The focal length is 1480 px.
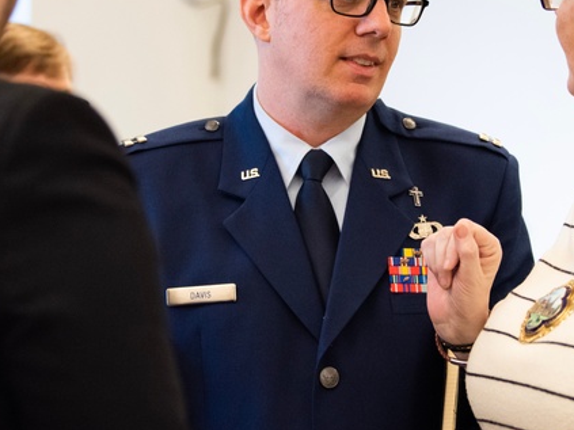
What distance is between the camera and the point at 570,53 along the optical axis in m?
2.15

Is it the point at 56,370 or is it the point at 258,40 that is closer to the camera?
the point at 56,370

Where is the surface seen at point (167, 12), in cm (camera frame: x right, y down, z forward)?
(-50, -84, 615)

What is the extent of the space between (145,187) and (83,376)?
133 cm

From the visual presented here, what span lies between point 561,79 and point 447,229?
12.2ft

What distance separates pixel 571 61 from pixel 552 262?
30 cm

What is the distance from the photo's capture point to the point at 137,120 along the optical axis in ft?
19.7

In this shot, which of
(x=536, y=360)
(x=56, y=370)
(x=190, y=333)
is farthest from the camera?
(x=190, y=333)

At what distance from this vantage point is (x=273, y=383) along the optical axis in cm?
228

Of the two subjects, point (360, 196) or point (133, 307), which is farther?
point (360, 196)

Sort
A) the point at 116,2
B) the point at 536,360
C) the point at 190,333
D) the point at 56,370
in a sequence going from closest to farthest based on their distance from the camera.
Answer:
the point at 56,370
the point at 536,360
the point at 190,333
the point at 116,2

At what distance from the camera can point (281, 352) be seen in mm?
2295

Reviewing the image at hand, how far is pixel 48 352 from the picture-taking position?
110cm

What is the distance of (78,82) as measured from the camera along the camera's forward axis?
576cm

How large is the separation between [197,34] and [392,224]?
4.08 m

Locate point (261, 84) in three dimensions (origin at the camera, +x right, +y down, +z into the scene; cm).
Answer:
(-4, -22, 250)

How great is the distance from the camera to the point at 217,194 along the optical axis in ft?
7.94

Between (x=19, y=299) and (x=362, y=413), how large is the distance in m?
1.25

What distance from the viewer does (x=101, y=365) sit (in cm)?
111

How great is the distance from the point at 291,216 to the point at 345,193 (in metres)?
0.12

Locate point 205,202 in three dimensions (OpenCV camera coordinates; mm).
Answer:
(-133, -20, 2416)

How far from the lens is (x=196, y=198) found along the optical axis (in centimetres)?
242

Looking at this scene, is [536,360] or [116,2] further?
[116,2]
